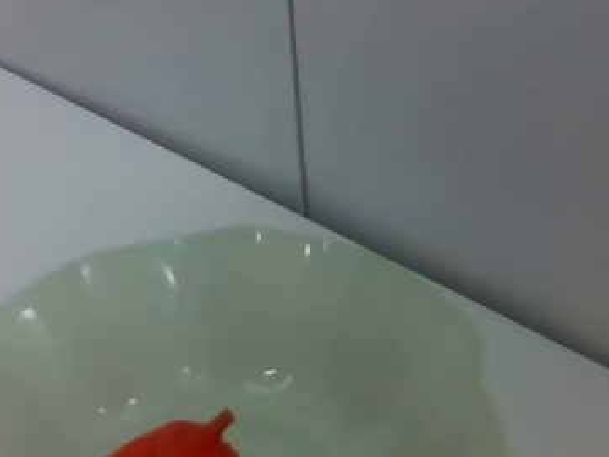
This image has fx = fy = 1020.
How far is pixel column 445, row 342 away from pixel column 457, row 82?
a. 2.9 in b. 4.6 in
b
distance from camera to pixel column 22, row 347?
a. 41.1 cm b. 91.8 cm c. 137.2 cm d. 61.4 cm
a
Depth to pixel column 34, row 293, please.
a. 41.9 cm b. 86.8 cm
a
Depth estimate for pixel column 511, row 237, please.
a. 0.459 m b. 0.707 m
a
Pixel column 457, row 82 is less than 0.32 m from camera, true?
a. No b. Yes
a
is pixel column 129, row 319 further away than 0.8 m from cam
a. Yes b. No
b
